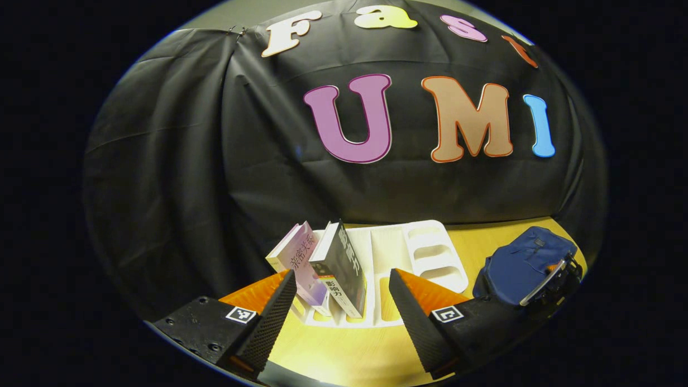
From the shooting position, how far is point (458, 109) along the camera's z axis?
1.241 feet

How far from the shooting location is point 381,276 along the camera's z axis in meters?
0.472

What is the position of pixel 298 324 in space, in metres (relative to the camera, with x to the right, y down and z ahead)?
(-0.124, 0.405, 0.351)

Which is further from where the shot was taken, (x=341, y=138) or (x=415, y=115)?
(x=341, y=138)

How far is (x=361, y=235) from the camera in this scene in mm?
434

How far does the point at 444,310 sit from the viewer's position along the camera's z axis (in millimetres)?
62

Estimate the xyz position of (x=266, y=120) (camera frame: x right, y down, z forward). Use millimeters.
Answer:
(-280, -299, 550)

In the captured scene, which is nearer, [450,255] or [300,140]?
[450,255]

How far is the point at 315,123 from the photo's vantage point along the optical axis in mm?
548

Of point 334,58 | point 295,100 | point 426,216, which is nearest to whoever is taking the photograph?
point 334,58

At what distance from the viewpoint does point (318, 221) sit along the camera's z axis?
815 mm

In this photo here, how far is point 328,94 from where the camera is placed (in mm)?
472

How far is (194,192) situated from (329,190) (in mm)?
514

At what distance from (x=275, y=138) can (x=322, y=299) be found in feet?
1.975

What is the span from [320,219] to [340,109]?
0.546 m

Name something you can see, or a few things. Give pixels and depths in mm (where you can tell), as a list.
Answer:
- white bookshelf rack [422,252]: 333 mm
- schoolbag [517,263]
- black book [343,268]: 324 mm
- yellow wooden table [349,352]
- purple book [299,257]: 335 mm

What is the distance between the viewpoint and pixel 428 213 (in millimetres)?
617

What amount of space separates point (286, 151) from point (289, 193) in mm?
194
